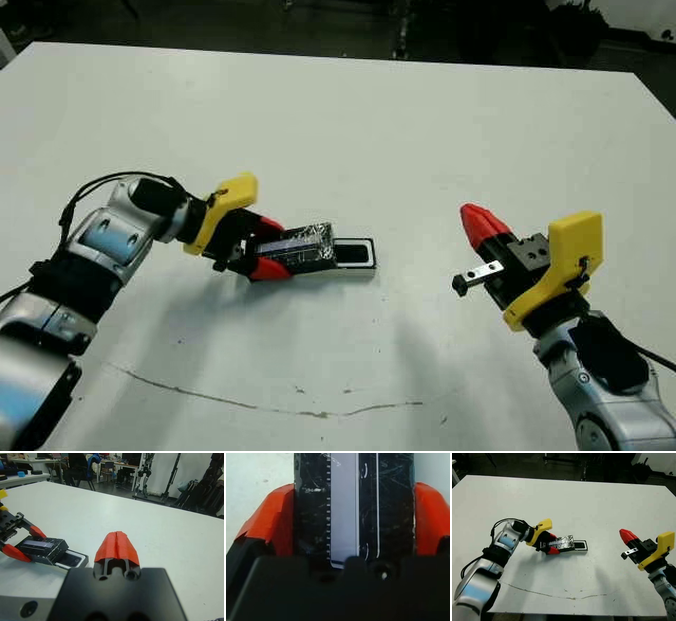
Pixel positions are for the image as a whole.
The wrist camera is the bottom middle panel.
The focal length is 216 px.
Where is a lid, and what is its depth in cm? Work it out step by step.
Position in the image: (353, 464)
Edges: (295, 459), (413, 459)
Size in the image = 413 − 295 = 118 px
True size ≈ 6.1 cm
Depth = focal length × true size ÷ size in the image = 216 × 6.1 ÷ 118 = 11.2 cm
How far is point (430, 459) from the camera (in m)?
0.173
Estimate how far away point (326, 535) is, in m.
0.108
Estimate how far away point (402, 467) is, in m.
0.110
